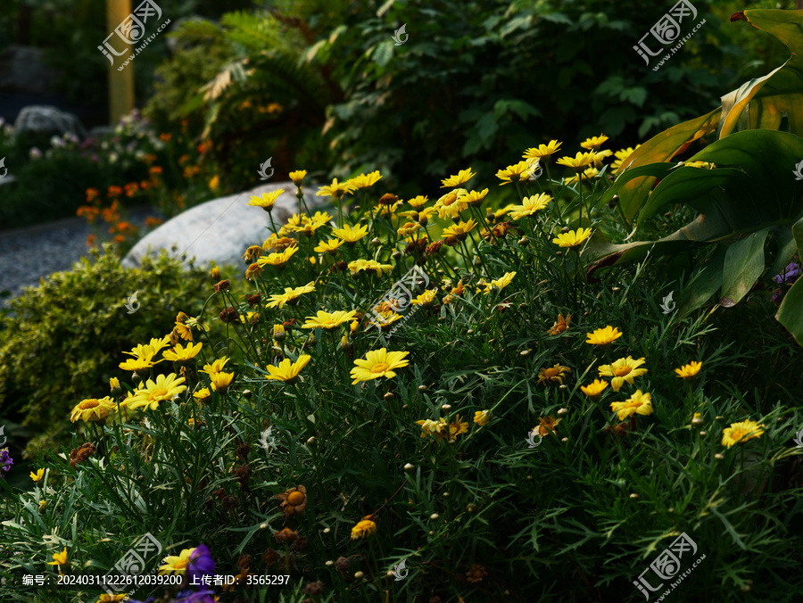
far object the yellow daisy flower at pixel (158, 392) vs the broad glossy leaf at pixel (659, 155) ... The broad glossy leaf.
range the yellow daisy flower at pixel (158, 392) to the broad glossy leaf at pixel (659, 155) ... 71.0 centimetres.
